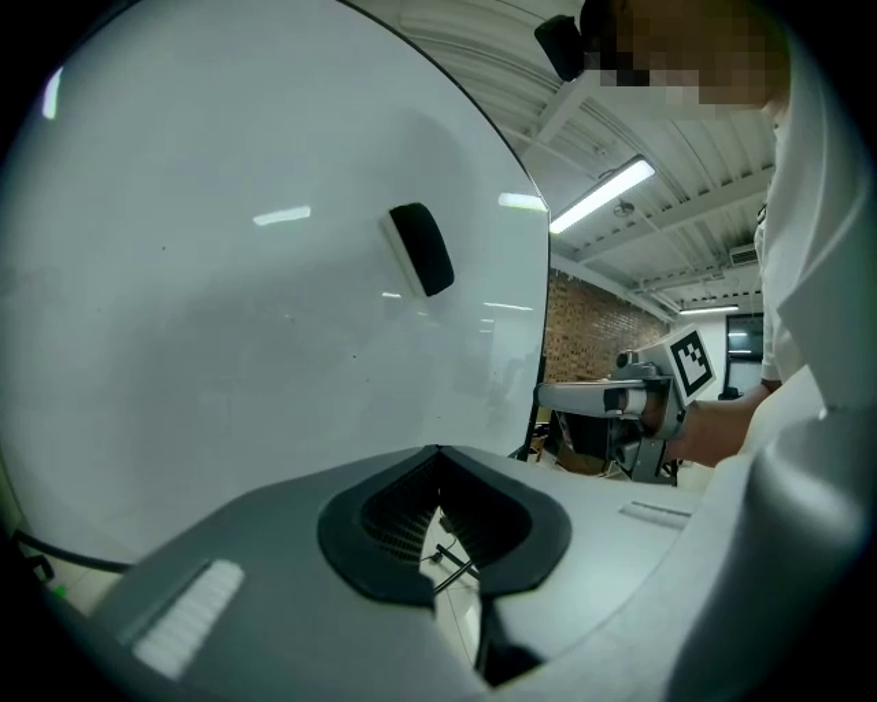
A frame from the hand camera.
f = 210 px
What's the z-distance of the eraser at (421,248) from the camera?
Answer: About 23.1 centimetres.
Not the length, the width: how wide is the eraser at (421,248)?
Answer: About 6.2 centimetres.
